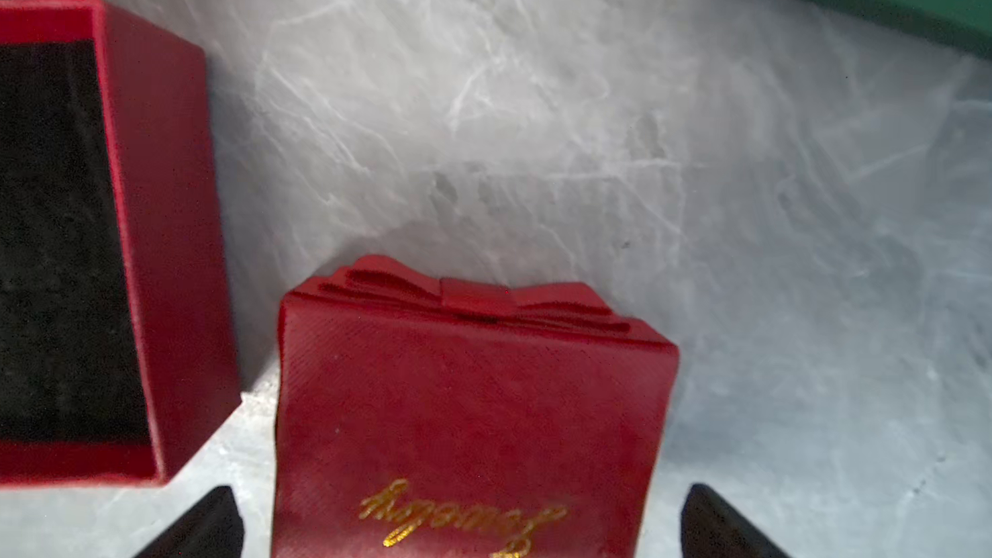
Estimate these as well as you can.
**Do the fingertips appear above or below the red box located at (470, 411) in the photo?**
The fingertips appear below the red box located at (470, 411) in the photo.

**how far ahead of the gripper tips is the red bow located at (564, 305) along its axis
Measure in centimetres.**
It's 2.0 centimetres.

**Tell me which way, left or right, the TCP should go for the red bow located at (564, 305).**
I'd say right.

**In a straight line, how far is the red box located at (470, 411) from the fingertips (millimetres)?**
19 millimetres away.

